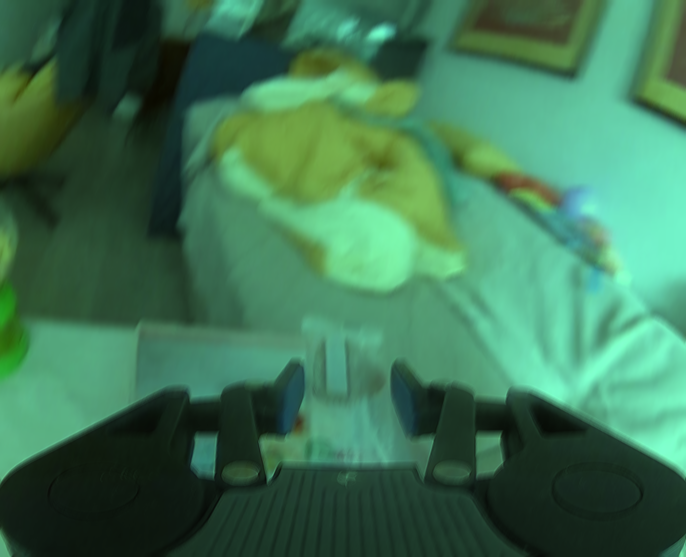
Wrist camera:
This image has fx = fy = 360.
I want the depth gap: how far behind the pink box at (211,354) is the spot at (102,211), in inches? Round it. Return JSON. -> {"answer_in": 44}
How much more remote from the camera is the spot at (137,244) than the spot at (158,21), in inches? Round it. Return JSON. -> {"answer_in": 15}
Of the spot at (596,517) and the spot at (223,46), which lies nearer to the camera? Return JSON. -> {"answer": "spot at (596,517)"}
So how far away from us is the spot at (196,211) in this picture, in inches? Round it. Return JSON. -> {"answer_in": 40}
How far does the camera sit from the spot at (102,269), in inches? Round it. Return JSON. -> {"answer_in": 43}
